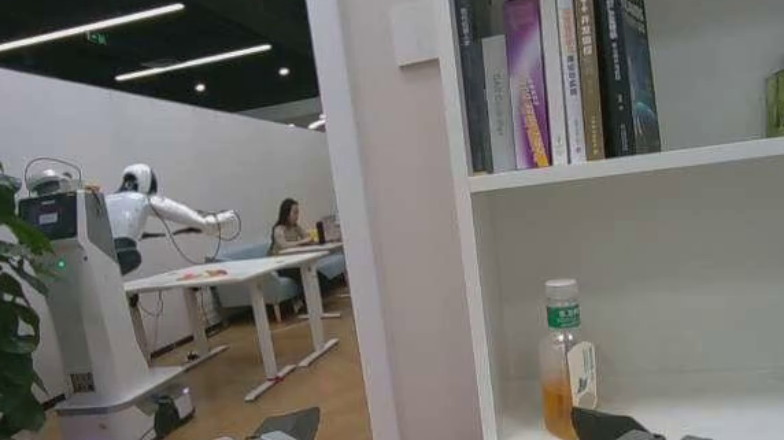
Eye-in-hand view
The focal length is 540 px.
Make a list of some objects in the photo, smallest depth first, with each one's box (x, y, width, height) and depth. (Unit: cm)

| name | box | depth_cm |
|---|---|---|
| orange juice bottle | [540, 278, 41, 162] | 66.3 |
| white book | [482, 36, 33, 137] | 66.6 |
| white table | [125, 251, 214, 151] | 331.0 |
| blue sofa | [214, 241, 131, 77] | 523.4 |

